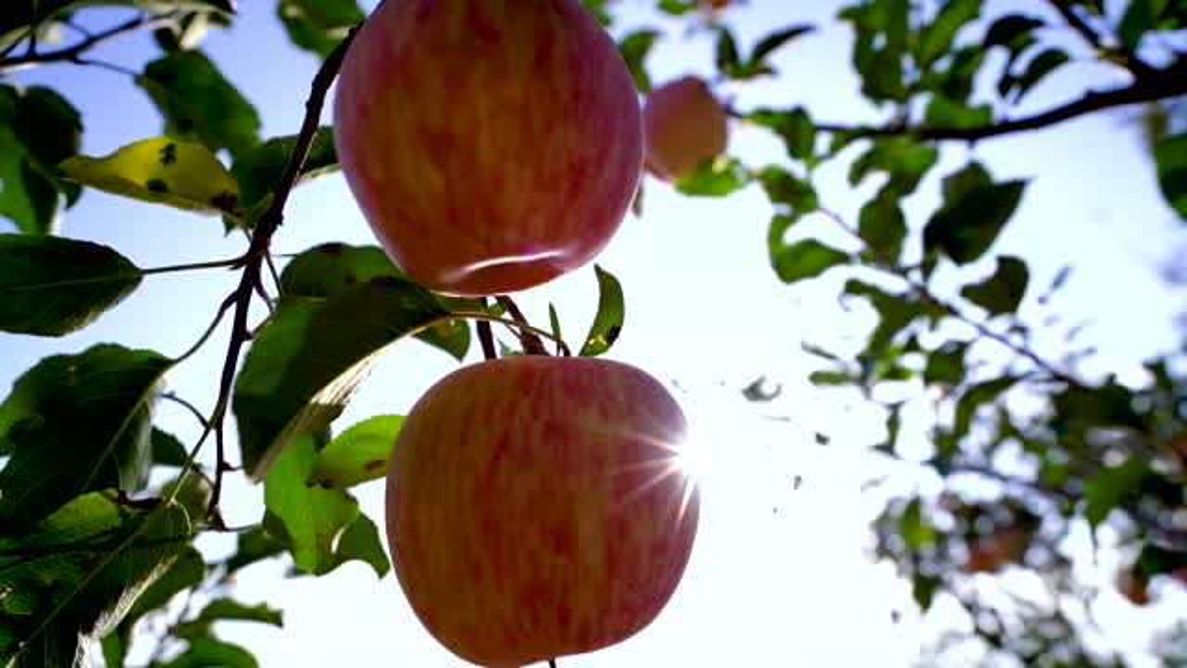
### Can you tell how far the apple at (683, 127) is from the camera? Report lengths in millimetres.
896

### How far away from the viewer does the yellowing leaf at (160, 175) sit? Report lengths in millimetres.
453

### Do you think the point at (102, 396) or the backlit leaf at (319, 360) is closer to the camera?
backlit leaf at (319, 360)

